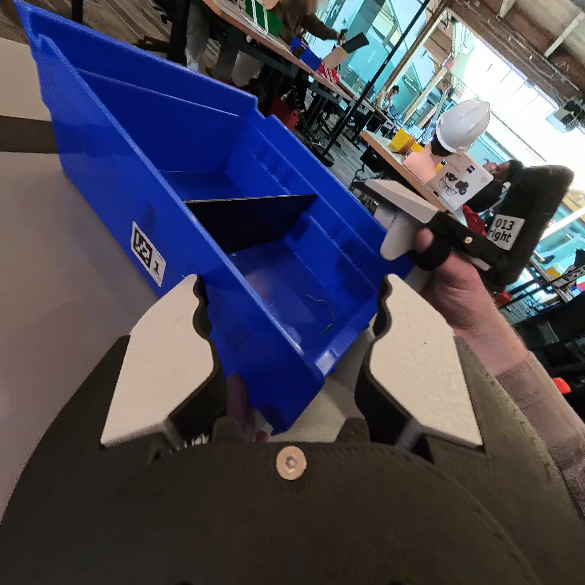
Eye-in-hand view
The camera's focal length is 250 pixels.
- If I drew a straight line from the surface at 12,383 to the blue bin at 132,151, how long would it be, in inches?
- 5.3 in
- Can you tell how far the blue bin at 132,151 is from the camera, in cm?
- 13.1 cm
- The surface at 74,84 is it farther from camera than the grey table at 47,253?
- no
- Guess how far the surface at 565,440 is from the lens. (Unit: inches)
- 9.6 in
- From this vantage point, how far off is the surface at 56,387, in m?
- 0.135 m
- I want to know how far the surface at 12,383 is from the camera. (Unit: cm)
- 12.7 cm
